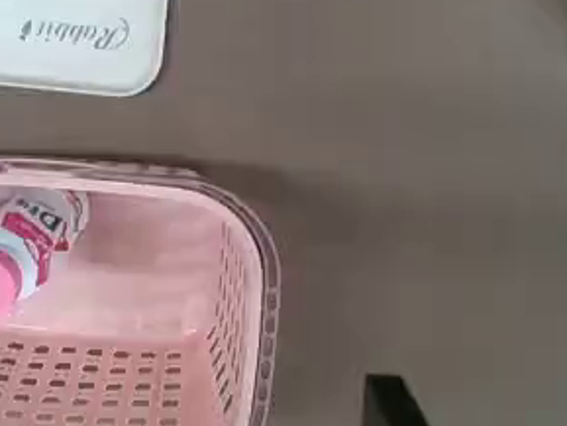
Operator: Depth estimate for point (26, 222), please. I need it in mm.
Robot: Close to 475 mm.
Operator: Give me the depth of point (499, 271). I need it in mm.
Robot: Somewhere near 671 mm.
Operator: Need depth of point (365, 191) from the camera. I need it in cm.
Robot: Estimated at 64.3 cm.
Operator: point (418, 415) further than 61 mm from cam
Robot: Yep.
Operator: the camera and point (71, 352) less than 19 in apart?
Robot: Nope.
